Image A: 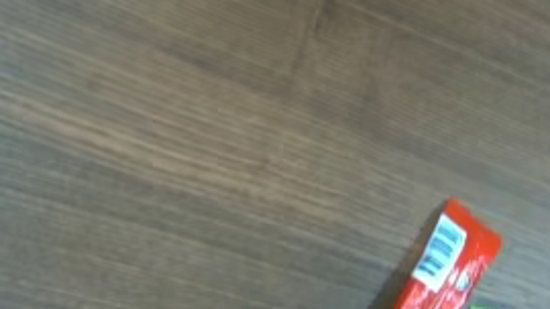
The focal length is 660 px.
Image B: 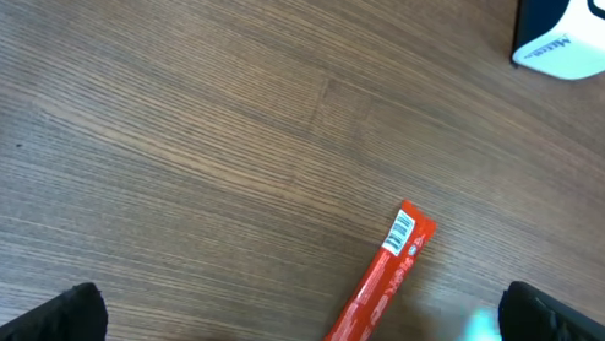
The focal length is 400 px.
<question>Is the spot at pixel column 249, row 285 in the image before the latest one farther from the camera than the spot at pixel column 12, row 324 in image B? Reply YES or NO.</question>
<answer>YES.</answer>
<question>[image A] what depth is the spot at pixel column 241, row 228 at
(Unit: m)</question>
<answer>About 0.277 m.</answer>
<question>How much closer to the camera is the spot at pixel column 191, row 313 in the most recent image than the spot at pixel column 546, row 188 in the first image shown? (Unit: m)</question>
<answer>0.072 m.</answer>
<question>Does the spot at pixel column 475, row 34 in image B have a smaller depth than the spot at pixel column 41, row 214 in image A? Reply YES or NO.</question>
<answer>NO.</answer>
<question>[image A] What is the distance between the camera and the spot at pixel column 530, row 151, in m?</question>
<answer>About 0.325 m.</answer>
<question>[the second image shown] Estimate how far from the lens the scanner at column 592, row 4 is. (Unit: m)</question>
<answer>About 0.290 m.</answer>
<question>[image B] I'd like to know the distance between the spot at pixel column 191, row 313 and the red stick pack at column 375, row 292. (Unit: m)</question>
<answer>About 0.132 m.</answer>
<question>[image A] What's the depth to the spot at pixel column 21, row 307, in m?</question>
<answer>About 0.249 m.</answer>
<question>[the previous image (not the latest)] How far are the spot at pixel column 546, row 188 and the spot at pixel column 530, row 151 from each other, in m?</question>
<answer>About 0.021 m.</answer>
